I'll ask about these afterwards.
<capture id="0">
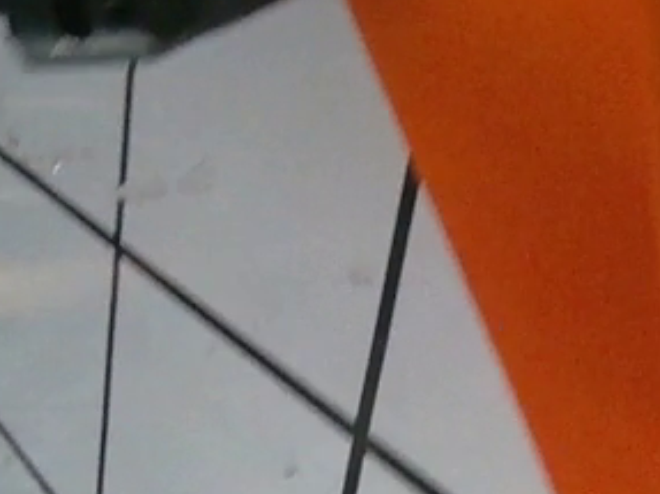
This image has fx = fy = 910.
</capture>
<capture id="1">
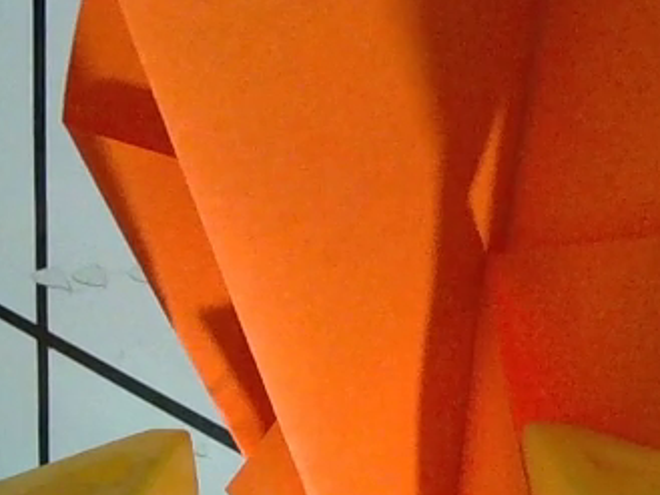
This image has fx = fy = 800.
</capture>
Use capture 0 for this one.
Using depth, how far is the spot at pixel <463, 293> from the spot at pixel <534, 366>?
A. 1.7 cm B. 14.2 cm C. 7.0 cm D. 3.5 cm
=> A
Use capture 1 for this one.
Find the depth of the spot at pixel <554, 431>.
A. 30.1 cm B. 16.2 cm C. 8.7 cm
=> C
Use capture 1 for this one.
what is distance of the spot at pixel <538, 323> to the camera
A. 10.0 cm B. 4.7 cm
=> A
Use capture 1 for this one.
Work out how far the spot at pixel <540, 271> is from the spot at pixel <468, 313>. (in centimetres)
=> 1.2 cm
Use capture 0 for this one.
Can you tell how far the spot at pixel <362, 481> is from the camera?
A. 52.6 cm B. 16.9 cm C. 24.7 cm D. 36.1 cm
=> B
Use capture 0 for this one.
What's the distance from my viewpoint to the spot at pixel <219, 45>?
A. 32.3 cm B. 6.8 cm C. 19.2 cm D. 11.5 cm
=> C
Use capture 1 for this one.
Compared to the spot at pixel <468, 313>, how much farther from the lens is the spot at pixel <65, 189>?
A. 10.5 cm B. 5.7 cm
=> B
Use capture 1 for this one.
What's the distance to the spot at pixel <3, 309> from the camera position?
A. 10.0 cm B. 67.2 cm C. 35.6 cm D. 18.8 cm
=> D
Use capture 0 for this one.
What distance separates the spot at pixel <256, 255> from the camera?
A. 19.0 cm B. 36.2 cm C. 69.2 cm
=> A
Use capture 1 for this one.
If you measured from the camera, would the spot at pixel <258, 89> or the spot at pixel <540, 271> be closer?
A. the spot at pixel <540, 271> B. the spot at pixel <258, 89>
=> B
